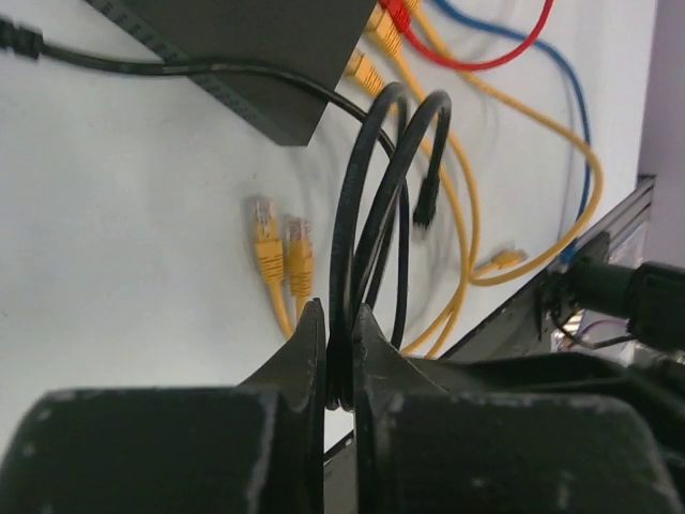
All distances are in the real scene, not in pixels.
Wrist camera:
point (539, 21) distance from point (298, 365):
32.9 centimetres
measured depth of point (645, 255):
73.1 centimetres
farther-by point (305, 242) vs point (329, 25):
3.2 centimetres
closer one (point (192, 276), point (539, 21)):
Point (192, 276)
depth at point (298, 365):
8.9 centimetres
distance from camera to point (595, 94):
46.8 centimetres
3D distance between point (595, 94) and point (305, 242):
42.8 centimetres
